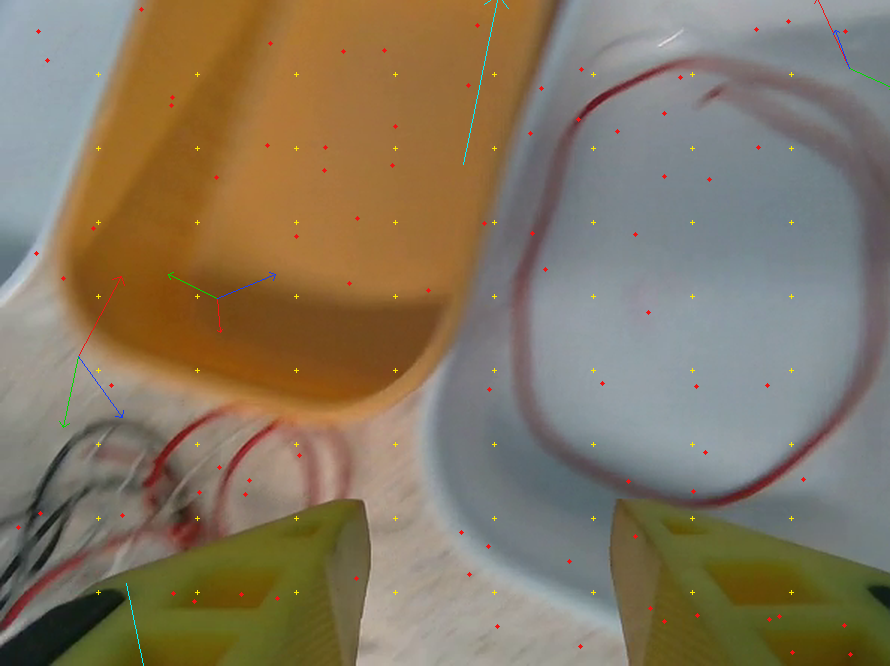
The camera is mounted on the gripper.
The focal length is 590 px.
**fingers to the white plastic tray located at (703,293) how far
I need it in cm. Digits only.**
18.2

